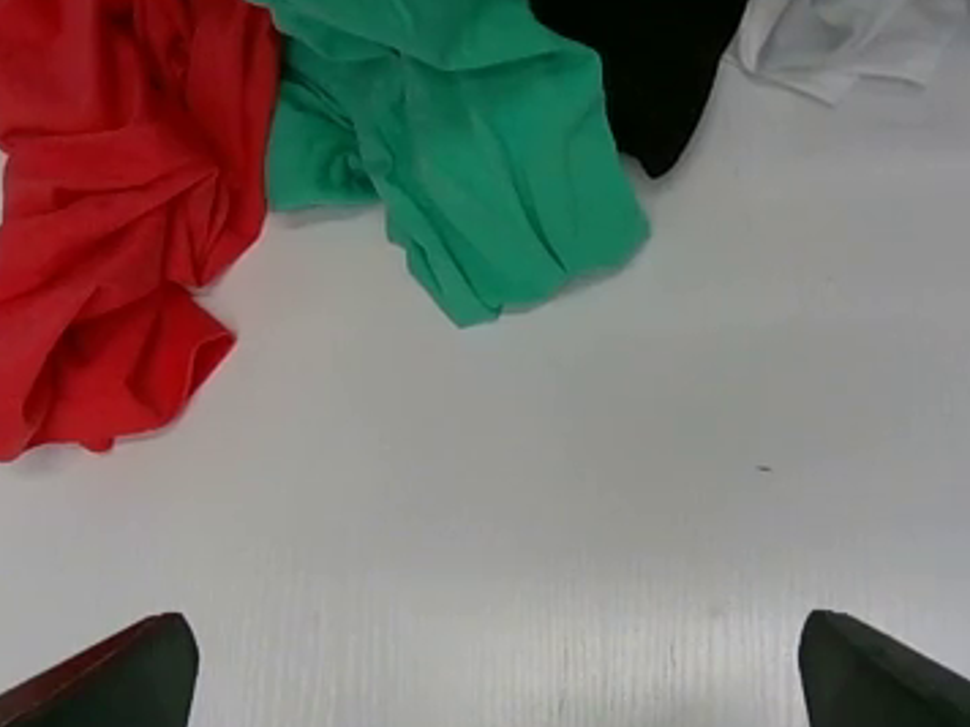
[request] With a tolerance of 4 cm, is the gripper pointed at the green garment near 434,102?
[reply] No
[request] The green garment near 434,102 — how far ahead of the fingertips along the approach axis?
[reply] 302 mm
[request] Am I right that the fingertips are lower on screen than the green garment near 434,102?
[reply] Yes
